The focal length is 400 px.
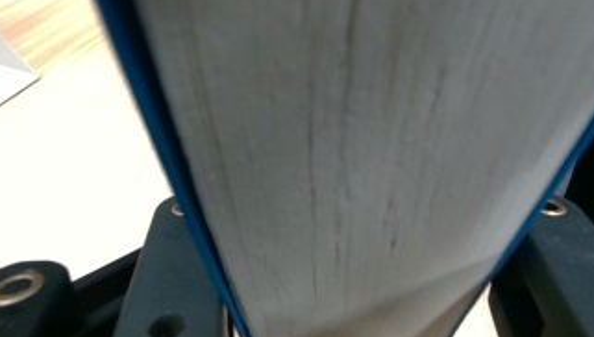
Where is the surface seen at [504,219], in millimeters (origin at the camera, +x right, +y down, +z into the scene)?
(30, 7, 56)

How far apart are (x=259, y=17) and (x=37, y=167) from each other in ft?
0.857

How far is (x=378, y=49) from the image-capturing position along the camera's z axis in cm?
3.8

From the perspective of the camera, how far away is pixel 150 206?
0.758ft

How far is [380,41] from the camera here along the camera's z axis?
0.122 feet

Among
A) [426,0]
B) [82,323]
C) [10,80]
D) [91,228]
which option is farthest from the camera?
[10,80]

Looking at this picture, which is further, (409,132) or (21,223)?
(21,223)

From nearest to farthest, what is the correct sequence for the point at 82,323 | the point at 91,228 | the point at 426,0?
the point at 426,0 < the point at 82,323 < the point at 91,228

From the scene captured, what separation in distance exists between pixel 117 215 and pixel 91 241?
0.019 meters

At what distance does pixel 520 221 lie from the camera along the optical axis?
57 mm

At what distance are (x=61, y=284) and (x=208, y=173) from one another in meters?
0.034

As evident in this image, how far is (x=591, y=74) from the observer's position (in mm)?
41

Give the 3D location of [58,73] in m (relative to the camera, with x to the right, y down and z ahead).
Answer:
(-0.185, -0.074, 0.318)

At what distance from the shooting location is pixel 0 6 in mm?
389

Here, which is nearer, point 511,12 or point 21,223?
point 511,12

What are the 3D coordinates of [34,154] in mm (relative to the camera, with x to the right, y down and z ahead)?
(-161, -9, 255)

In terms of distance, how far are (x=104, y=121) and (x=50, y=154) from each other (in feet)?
0.133

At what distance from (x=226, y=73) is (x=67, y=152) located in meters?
0.258

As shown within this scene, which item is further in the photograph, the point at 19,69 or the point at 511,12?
the point at 19,69

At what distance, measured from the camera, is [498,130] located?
0.147 feet

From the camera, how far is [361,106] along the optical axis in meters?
0.042

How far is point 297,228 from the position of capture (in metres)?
0.053

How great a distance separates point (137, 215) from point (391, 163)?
0.677 feet
